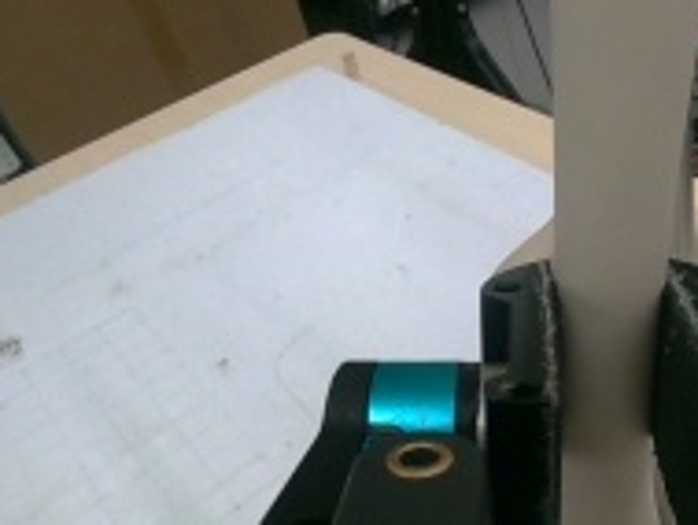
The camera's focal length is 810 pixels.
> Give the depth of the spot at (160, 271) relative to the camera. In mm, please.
It's 579 mm away.
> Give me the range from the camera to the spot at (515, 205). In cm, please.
52.5 cm or so.
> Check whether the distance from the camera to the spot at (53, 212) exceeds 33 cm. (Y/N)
Y
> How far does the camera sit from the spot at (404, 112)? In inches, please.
Maybe 26.1 in.
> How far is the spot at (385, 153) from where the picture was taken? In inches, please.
That's 24.6 in.
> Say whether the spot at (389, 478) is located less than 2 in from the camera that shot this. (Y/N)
N
